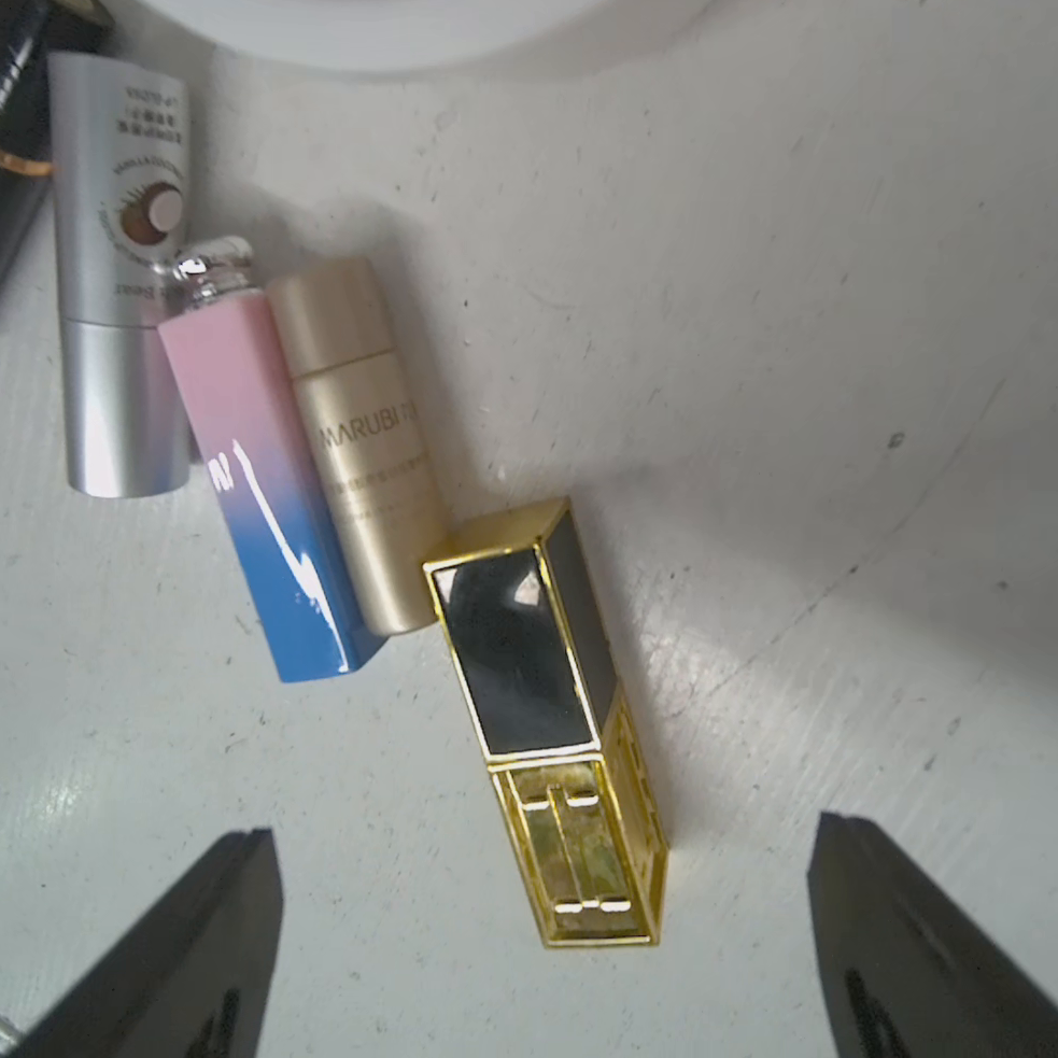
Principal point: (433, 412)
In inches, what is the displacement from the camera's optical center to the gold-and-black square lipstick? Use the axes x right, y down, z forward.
[0.3, 1.6, 5.0]

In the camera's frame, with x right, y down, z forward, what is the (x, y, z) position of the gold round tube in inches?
[-0.9, 0.1, 5.2]

